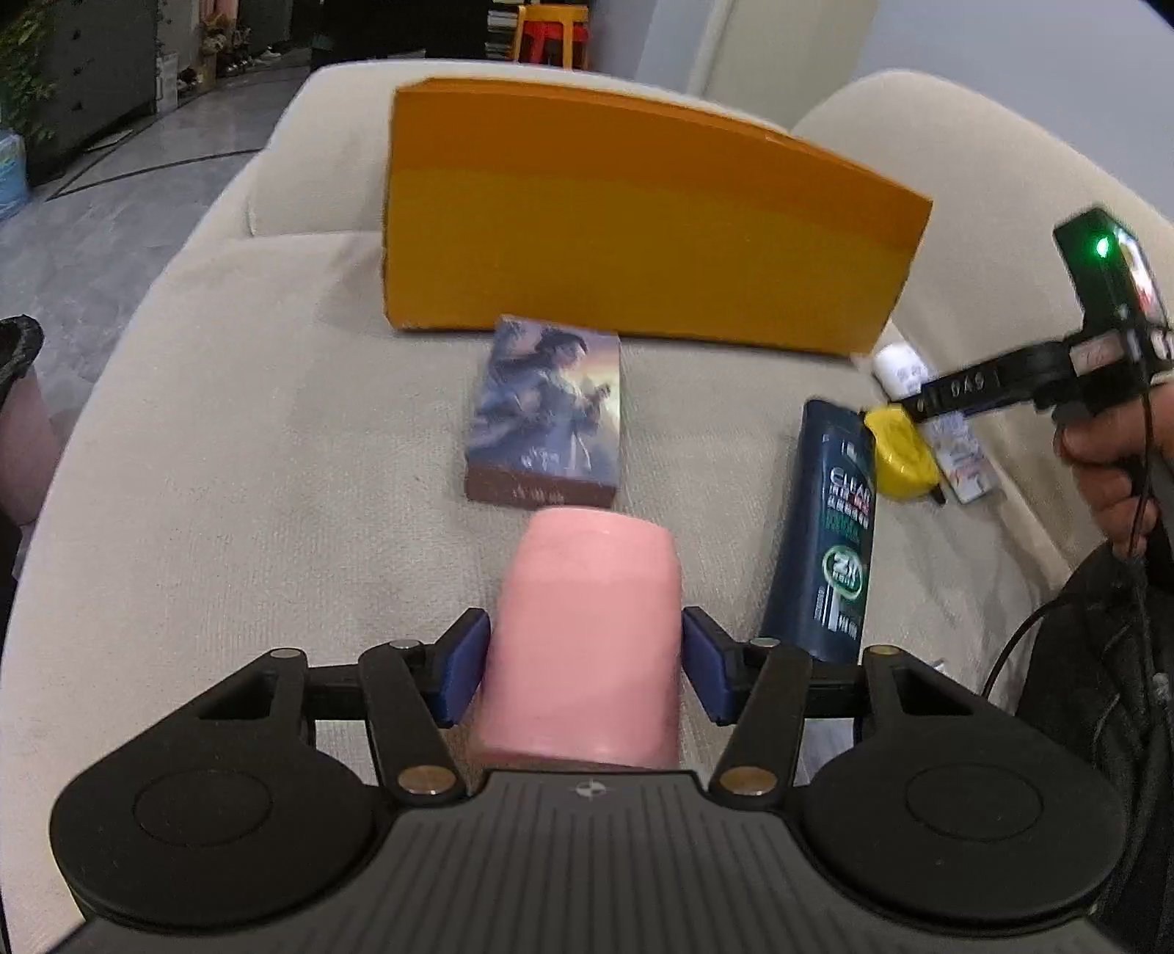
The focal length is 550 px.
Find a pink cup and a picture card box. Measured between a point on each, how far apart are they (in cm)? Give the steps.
Pink cup: pixel (588, 631), depth ≈ 11.8 cm
Picture card box: pixel (547, 414), depth ≈ 19.9 cm
Gap in the image plane ≈ 6.1 cm
Depth gap = 19.9 − 11.8 = 8.1 cm
Distance = √(gap in the image plane² + depth gap²) = √(6.1² + 8.1²) = 10.1 cm
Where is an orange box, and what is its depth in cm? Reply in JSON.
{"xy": [630, 221], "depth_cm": 21.8}
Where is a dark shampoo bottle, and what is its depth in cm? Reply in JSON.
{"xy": [830, 536], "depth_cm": 18.4}
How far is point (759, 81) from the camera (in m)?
1.51
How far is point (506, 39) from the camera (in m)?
1.75
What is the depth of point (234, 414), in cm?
19.7
